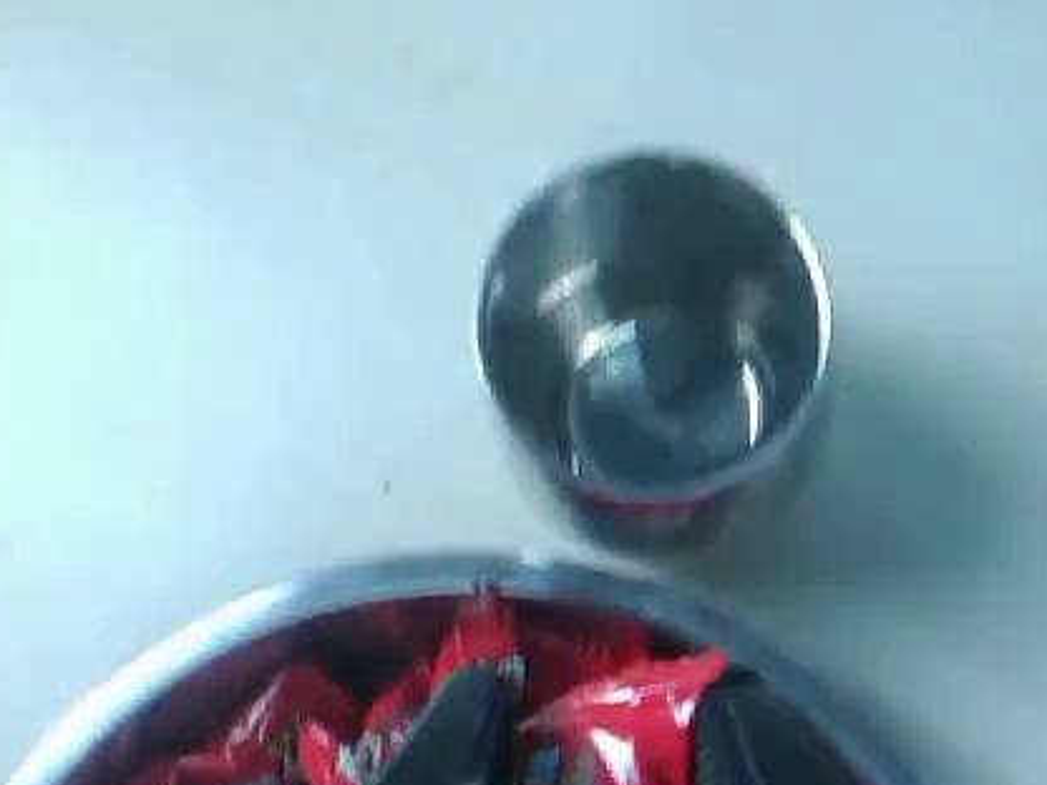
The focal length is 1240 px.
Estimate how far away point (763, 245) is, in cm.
24.3
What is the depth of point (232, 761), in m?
0.269
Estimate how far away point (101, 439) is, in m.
0.313
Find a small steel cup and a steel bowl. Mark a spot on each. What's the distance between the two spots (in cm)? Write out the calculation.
Small steel cup: at (655, 315), depth ≈ 28.5 cm
Steel bowl: at (164, 705), depth ≈ 26.3 cm
Offset in the image plane ≈ 13.4 cm
Depth offset = 28.5 - 26.3 = 2.2 cm
Distance = sqrt(offset in the image plane^2 + depth offset^2) = sqrt(13.4^2 + 2.2^2) = 13.6 cm
